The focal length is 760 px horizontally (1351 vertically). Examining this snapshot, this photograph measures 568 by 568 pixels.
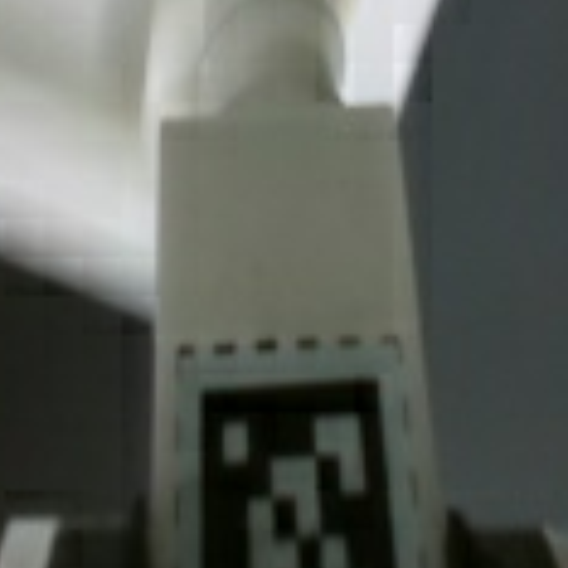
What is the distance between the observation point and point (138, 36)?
237 millimetres

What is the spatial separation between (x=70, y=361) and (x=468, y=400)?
15.6cm

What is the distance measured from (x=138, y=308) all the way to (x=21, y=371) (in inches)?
1.97

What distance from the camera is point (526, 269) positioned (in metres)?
0.286

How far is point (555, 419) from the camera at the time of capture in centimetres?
31.7

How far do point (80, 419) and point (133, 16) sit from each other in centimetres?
11.1

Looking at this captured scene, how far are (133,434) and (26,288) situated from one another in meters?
0.057

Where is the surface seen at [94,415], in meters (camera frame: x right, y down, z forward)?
(-0.076, 0.029, 0.306)

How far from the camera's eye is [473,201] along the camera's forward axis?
272 mm

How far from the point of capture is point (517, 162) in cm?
26.7

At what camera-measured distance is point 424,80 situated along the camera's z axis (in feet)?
0.828

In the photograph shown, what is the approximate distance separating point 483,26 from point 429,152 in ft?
0.101

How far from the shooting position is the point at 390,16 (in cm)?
20.9

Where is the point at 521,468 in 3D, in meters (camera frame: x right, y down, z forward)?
(0.098, 0.042, 0.327)

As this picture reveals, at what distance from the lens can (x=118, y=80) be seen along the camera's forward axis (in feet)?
0.753

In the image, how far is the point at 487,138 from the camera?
26.3 cm

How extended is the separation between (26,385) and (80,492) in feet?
0.130

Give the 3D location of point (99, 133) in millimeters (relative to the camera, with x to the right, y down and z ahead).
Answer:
(-54, -25, 222)
